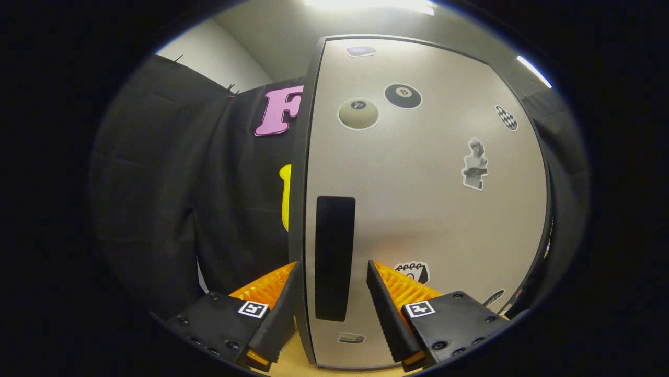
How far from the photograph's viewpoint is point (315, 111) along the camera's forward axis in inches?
6.92

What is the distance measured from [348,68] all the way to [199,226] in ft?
2.897

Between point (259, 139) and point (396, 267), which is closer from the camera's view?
point (396, 267)

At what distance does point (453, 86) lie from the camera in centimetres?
14.1

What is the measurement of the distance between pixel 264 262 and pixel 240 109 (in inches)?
36.90

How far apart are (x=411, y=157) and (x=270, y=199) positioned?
58.2 centimetres

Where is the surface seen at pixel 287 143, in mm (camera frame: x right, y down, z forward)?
(-210, -243, 648)

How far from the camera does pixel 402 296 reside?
0.259 feet

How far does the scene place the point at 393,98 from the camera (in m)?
0.162

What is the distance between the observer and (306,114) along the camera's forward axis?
17.5 centimetres

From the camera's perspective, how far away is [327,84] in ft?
0.584

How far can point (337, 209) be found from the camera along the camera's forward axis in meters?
0.156

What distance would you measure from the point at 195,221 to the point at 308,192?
800mm

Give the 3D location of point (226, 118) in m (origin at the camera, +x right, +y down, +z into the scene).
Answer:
(-0.668, -0.524, 0.762)

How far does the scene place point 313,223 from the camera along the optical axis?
159mm

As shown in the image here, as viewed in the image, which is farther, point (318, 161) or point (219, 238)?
point (219, 238)

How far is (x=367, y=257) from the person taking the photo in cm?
14.4

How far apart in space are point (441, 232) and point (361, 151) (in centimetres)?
12.0

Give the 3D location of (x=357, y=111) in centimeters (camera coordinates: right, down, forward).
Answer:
(2.1, -10.5, 16.7)

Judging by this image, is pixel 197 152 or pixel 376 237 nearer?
pixel 376 237

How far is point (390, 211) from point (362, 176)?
0.044m
